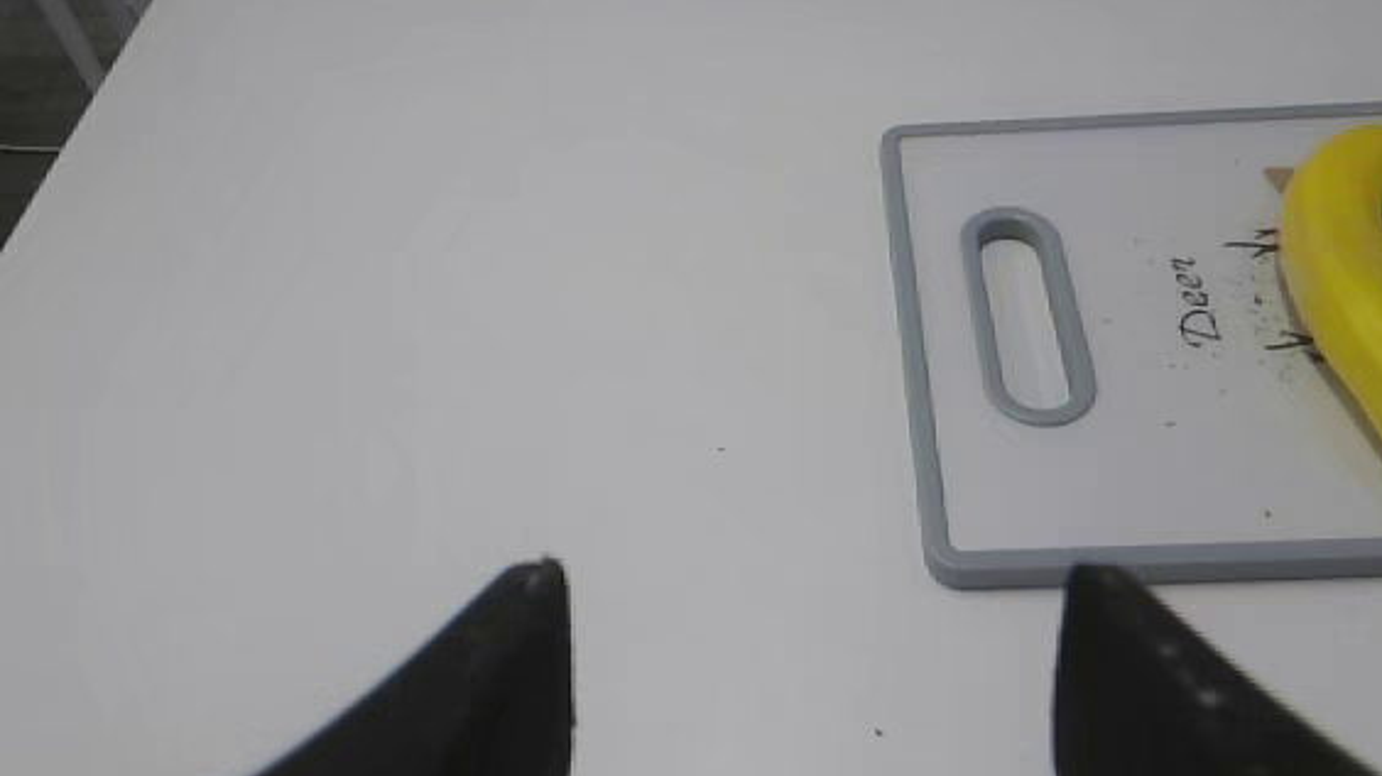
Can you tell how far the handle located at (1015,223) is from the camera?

Looks like 19.4 inches.

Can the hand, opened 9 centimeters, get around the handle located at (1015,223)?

Yes

